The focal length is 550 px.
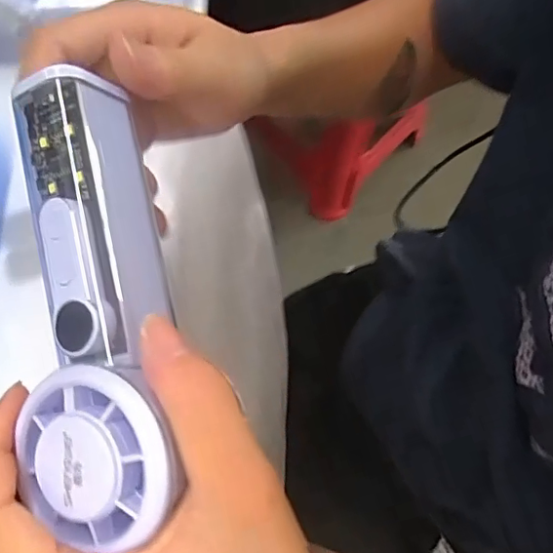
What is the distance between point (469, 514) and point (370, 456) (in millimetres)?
82

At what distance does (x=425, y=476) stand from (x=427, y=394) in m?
0.063

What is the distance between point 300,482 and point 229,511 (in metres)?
0.309

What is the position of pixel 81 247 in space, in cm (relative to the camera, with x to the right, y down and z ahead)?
(-6.3, -0.9, 17.3)

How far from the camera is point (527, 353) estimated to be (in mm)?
359

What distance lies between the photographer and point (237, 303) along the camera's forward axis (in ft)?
1.235

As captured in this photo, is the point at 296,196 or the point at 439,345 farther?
the point at 296,196

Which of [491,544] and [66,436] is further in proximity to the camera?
[491,544]

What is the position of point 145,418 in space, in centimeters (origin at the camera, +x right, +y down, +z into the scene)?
(-3.7, 4.0, 15.2)

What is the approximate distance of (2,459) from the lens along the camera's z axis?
0.157m

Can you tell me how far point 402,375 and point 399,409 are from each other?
0.086 feet

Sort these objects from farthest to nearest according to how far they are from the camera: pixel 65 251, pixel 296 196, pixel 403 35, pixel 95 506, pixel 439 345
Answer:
pixel 296 196 > pixel 439 345 > pixel 403 35 > pixel 65 251 > pixel 95 506

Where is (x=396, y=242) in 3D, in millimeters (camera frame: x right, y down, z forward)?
(116, -33, 538)

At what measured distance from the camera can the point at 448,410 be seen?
41.4cm

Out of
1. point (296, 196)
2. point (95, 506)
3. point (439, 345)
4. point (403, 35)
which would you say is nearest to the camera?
point (95, 506)

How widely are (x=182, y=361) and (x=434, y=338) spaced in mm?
316

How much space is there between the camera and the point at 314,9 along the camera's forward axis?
768 millimetres

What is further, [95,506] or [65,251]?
[65,251]

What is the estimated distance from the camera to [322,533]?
0.444 meters

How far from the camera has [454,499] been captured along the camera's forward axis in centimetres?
40.8

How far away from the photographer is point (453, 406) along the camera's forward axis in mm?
412

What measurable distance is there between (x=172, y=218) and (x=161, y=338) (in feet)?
0.663

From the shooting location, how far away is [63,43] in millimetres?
211
